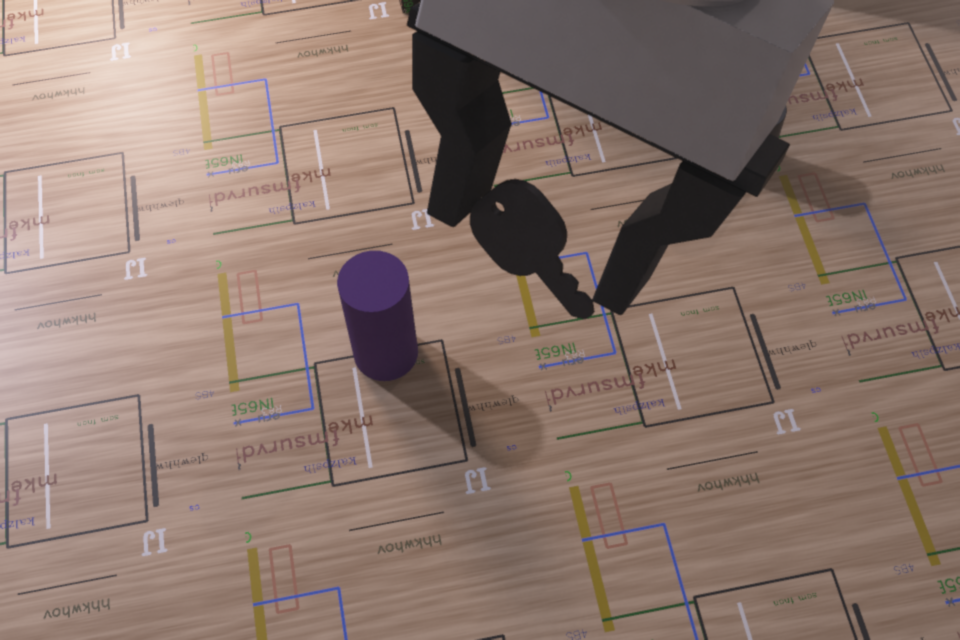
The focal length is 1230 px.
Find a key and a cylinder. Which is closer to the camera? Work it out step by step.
Key: at (528, 240), depth ≈ 34.3 cm
Cylinder: at (379, 314), depth ≈ 62.6 cm
Compare the depths: 34.3 < 62.6
Closer: key
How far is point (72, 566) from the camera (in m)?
0.64
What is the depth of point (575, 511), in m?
0.65
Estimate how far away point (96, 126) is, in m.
0.78
